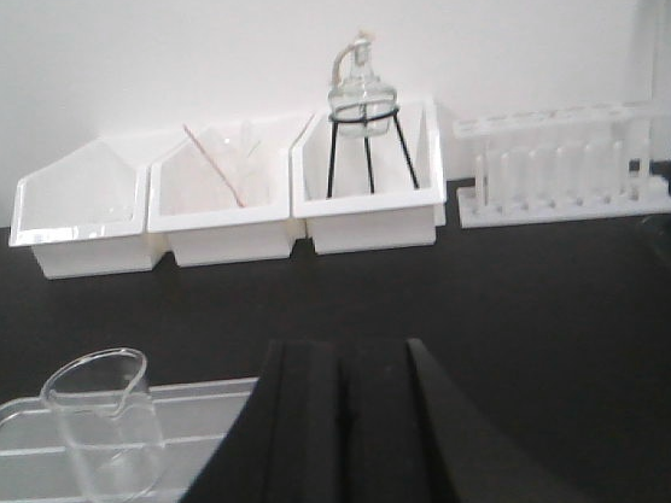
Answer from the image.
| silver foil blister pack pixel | Silver foil blister pack not found. |
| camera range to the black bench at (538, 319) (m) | 0.471 |
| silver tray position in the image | (7, 468) |
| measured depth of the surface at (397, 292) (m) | 0.544 |
